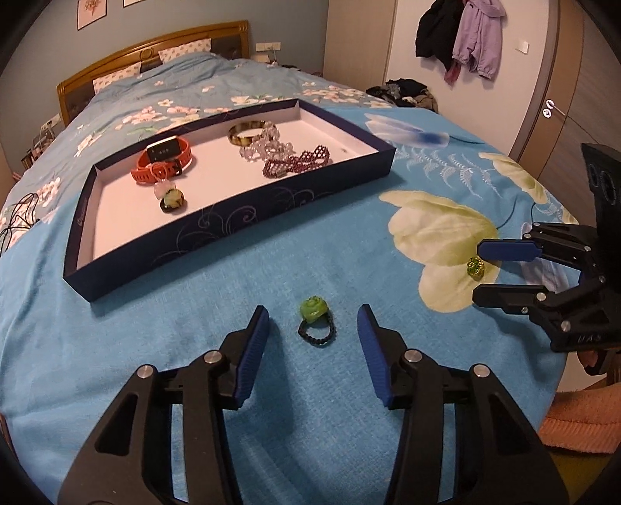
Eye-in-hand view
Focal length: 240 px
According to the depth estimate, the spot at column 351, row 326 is 127 millimetres from the camera.
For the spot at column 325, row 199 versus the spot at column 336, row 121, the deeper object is the spot at column 336, row 121.
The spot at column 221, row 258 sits 151 millimetres from the camera.
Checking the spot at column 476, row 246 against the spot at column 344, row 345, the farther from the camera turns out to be the spot at column 476, row 246.
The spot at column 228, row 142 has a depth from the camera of 256 millimetres.
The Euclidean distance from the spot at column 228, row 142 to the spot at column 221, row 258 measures 177 millimetres.
